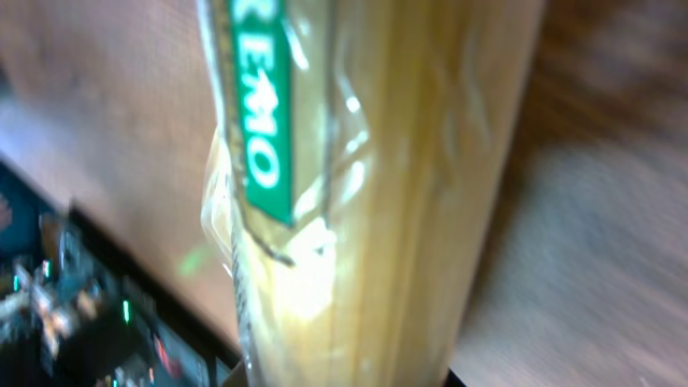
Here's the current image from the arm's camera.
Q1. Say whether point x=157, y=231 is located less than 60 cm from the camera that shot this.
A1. Yep.

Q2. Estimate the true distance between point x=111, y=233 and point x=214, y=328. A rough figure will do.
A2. 15 cm.

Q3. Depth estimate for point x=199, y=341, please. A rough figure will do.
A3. 32 cm.

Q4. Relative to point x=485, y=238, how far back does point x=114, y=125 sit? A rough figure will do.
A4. 12 cm.

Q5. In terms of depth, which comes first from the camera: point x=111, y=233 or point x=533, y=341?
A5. Point x=533, y=341.

